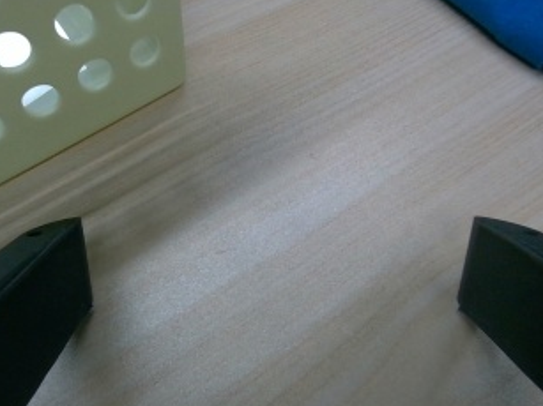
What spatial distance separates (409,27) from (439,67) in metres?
0.02

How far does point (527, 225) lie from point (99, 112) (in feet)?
0.41

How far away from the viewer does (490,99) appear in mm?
133

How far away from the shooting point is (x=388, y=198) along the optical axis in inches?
4.45

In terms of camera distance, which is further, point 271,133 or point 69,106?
point 271,133

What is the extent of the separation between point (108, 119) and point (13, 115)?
2.8 centimetres

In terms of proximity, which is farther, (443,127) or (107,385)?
(443,127)

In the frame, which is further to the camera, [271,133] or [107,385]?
[271,133]

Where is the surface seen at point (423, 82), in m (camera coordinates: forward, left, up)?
(0.135, -0.052, 0.041)

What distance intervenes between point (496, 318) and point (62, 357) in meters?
0.10

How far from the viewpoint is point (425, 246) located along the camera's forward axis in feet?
0.35

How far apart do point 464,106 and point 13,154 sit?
0.14 m

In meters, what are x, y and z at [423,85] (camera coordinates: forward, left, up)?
(0.134, -0.051, 0.040)

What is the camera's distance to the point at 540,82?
0.455 feet

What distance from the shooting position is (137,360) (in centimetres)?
8.8

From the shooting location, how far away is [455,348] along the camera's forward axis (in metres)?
0.10

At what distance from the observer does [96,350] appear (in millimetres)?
88

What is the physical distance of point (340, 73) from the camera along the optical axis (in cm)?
13.5

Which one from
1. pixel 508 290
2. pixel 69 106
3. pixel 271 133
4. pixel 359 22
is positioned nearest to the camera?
pixel 508 290

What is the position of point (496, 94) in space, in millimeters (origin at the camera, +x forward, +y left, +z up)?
(135, -75, 37)

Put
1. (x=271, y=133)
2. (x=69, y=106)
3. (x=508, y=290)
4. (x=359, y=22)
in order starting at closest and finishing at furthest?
(x=508, y=290), (x=69, y=106), (x=271, y=133), (x=359, y=22)

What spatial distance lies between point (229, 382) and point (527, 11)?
0.501 ft

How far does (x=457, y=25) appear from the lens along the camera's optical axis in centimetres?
15.0
